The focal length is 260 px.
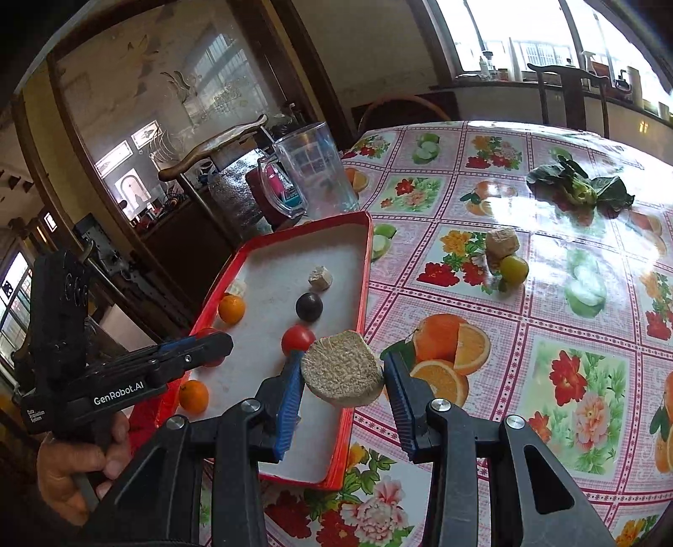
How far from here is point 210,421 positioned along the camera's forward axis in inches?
2.85

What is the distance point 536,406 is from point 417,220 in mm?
257

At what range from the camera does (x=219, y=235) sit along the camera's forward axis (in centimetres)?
70.0

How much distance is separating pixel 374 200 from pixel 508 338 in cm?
29.8

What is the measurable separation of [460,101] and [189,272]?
1772mm

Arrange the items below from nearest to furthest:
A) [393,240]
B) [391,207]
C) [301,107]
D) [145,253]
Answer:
[393,240] < [391,207] < [145,253] < [301,107]

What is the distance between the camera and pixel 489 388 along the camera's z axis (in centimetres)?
15.0

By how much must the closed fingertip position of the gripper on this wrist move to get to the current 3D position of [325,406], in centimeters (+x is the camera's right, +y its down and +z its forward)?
(-1.4, 5.3, 5.5)

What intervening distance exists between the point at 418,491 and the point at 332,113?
193.1 cm

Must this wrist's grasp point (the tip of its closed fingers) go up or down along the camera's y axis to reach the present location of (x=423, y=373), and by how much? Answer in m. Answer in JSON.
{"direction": "down", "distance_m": 0.025}

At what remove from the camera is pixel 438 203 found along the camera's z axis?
32.5 cm

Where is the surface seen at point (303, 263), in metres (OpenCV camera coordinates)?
(-0.050, -0.034, 0.330)

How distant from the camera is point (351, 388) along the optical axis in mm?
109

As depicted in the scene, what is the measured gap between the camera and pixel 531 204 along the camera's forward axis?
0.25 metres

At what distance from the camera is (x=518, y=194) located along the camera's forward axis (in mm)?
274

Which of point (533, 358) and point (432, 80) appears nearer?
point (533, 358)

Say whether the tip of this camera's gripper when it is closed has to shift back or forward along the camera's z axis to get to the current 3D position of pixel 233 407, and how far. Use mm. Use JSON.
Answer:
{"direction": "back", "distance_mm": 53}

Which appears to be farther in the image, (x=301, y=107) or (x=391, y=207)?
(x=301, y=107)

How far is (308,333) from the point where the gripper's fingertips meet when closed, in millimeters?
93

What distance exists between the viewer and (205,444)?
0.06 m

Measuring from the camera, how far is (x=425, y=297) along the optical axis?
22.7cm

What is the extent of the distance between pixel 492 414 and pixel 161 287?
1.32 meters

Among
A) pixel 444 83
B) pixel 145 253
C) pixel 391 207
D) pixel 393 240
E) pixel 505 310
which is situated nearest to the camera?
pixel 505 310

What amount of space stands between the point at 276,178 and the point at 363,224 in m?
0.28

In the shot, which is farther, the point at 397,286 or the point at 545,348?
the point at 397,286

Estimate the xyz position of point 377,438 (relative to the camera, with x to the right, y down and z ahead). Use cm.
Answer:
(2.4, 10.2, 15.6)

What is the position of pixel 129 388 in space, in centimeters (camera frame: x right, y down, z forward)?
(-10.8, 5.0, 9.1)
